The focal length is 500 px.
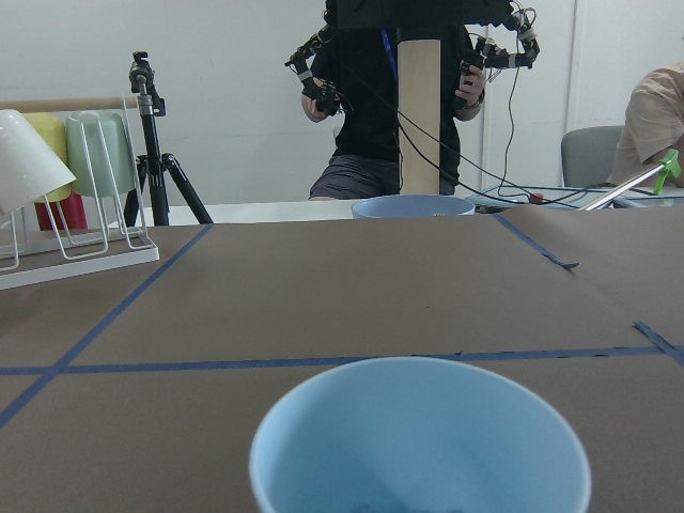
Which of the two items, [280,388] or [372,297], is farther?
[372,297]

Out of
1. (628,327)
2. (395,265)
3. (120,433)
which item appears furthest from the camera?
(395,265)

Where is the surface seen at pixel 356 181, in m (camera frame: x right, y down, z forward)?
(0.042, -0.238, 1.514)

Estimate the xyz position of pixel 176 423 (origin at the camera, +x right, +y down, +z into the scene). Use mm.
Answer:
(-89, 89, 268)

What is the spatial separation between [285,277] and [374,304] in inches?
4.38

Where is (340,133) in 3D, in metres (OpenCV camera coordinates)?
(-0.007, -0.430, 1.691)

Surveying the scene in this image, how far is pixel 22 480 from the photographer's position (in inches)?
9.11

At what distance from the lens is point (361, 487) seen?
19.3 centimetres

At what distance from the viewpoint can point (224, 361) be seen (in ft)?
1.08

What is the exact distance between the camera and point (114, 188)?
1.815 ft

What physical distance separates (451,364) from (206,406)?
15.9cm

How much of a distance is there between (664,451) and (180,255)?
484 millimetres

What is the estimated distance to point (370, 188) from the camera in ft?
5.05

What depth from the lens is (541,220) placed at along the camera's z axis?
652 mm

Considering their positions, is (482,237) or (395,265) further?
(482,237)

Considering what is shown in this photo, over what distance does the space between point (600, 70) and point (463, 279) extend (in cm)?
247.2

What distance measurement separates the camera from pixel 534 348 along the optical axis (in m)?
0.33

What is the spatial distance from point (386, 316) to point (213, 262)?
0.770 feet

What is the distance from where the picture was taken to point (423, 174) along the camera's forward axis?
1267mm

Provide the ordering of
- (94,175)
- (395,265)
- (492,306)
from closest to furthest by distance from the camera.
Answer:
(492,306)
(395,265)
(94,175)

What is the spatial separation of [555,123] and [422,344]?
250.3 cm

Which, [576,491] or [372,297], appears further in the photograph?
[372,297]

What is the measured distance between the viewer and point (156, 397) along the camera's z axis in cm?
29.4
